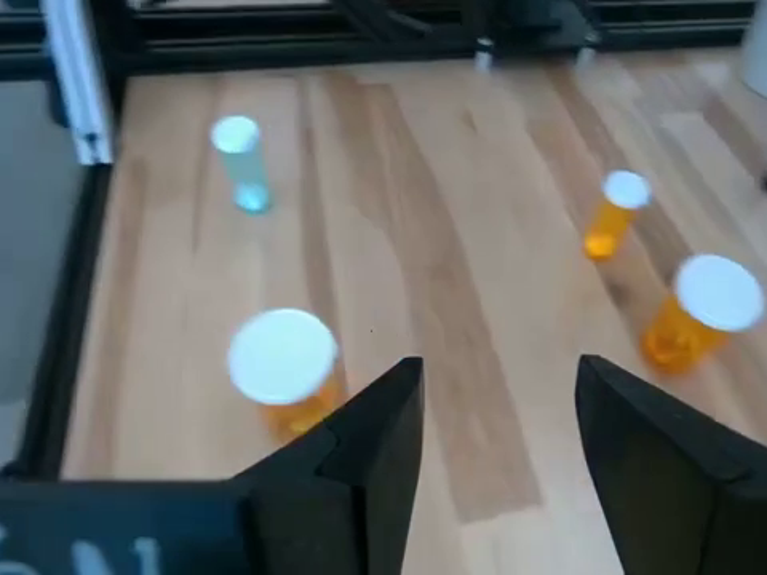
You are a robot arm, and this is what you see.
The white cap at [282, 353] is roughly 4.5 centimeters across.
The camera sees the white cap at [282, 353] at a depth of 22.6 centimeters.
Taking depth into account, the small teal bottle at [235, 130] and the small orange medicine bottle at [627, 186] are 24.5 centimeters apart.
